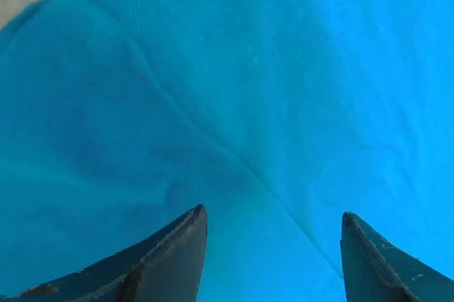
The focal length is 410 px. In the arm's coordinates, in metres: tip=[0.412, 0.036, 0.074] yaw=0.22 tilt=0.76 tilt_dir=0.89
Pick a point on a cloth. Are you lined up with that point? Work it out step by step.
Cloth: at (301, 72)
Spot straight below the gripper: (201, 165)
Gap right in the image ≈ 0.057 m
Gap up in the image ≈ 0.039 m
Image right, in the arm's axes = (cos(yaw), sin(yaw)) = (cos(0.22), sin(0.22)) = (0.976, 0.218)
Image up, in the arm's axes = (-sin(yaw), cos(yaw)) = (-0.218, 0.976)
Move = gap right · image right + gap up · image up = 0.057 · (0.976, 0.218) + 0.039 · (-0.218, 0.976) = (0.047, 0.050) m
Target = tip + move = (0.412, 0.036) + (0.047, 0.050) = (0.459, 0.086) m
Length of the move = √(0.047² + 0.050²) = 0.069 m
Lined up (within 0.02 m)? 0.069 ≥ 0.02, so no
